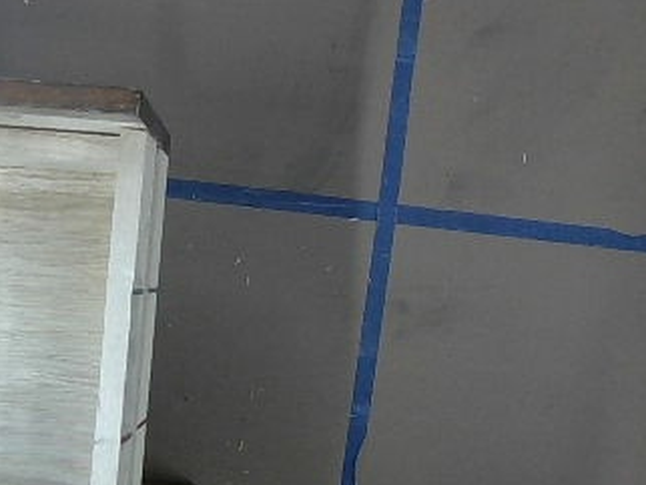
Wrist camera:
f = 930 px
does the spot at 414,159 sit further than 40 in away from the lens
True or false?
false
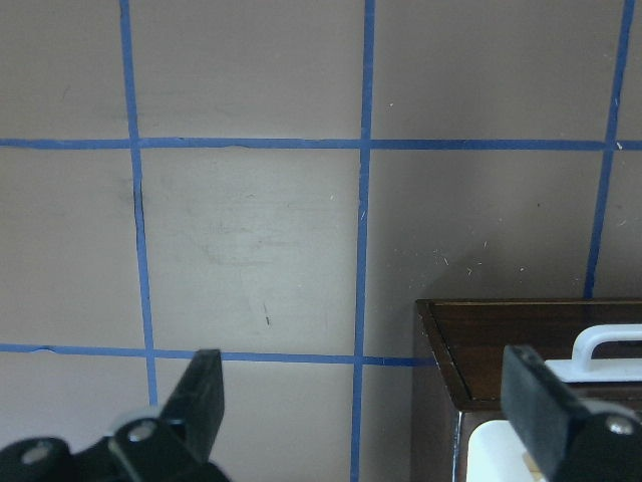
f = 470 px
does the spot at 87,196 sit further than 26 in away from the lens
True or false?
false
